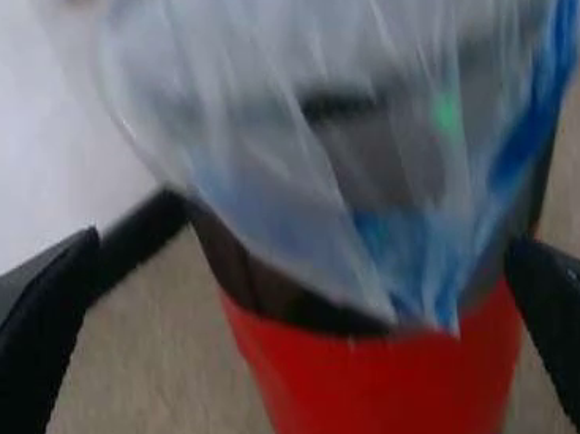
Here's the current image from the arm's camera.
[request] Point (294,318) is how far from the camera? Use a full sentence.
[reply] Measured from the camera, point (294,318) is 9.6 inches away.
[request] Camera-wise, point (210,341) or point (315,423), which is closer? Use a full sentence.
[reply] Point (210,341) and point (315,423) differ in depth, and the closer of them is point (315,423).
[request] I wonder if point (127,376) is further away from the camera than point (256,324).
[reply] yes
